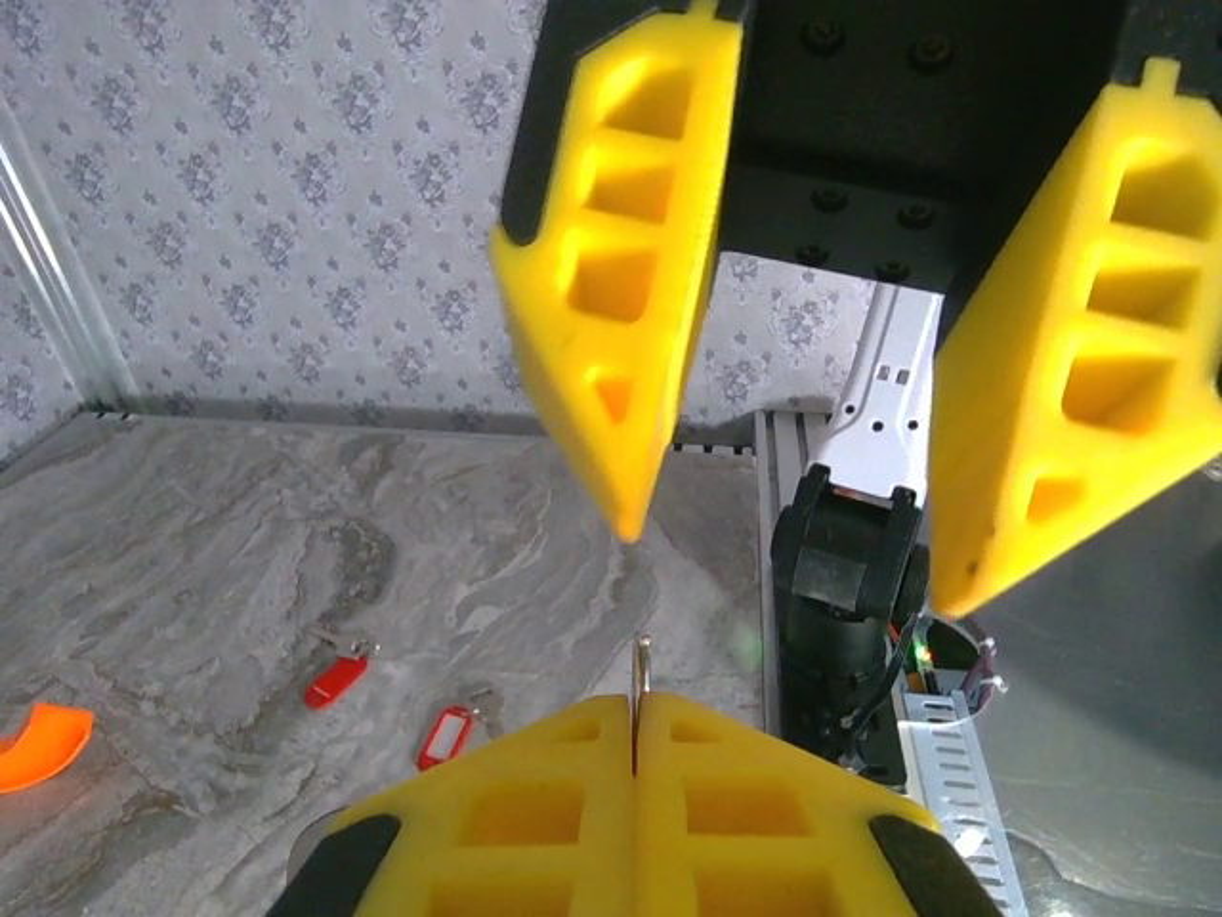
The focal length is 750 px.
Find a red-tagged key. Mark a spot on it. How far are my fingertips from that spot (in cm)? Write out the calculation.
Where the fingertips would meet: at (630, 741), depth ≈ 9.3 cm
Red-tagged key: at (340, 673), depth ≈ 50.4 cm
Forward = object depth - fingertip depth = 50.4 - 9.3 = 41.1 cm
Right of the fingertips ≈ -19.0 cm
Down from the fingertips ≈ 10.9 cm
Total distance = √(forward² + right² + down²) = √(41.1² + (-19.0)² + 10.9²) = 46.6 cm
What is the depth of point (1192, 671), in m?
0.490
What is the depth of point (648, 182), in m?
0.091
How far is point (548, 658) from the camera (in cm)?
51.4
